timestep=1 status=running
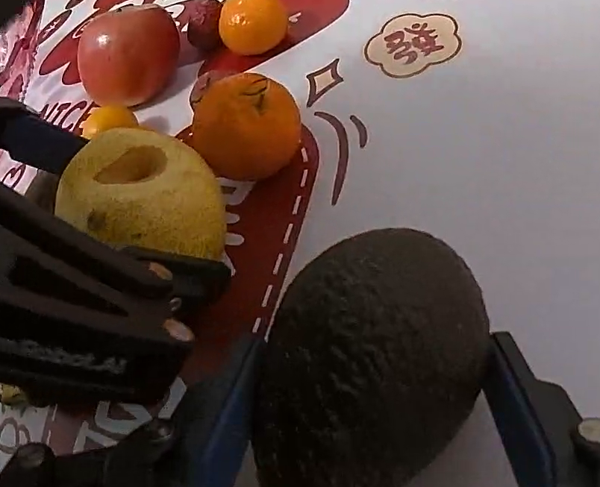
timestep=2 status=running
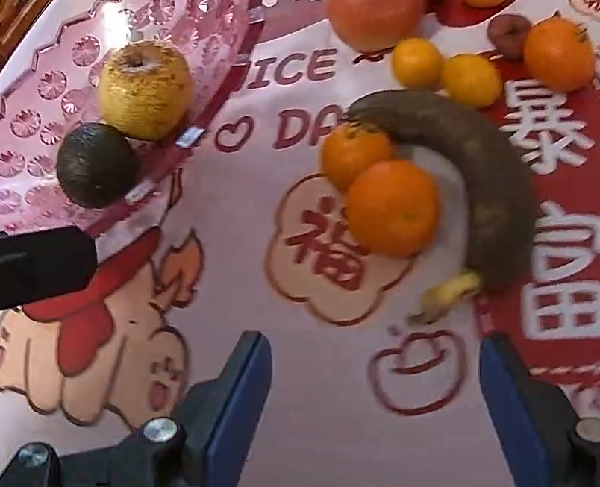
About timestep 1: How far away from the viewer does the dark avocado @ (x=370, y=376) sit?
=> The image puts the dark avocado @ (x=370, y=376) at a depth of 88 millimetres.
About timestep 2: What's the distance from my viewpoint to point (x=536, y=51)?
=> Point (x=536, y=51) sits 214 millimetres from the camera.
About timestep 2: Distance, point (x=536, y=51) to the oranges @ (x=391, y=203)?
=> The distance of point (x=536, y=51) from the oranges @ (x=391, y=203) is about 128 millimetres.
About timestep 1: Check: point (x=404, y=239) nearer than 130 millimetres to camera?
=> Yes.
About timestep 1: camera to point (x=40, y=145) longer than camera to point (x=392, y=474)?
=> Yes.
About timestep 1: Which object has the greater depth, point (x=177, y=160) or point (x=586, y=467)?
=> Checking point (x=177, y=160) against point (x=586, y=467), the farther from the camera turns out to be point (x=177, y=160).
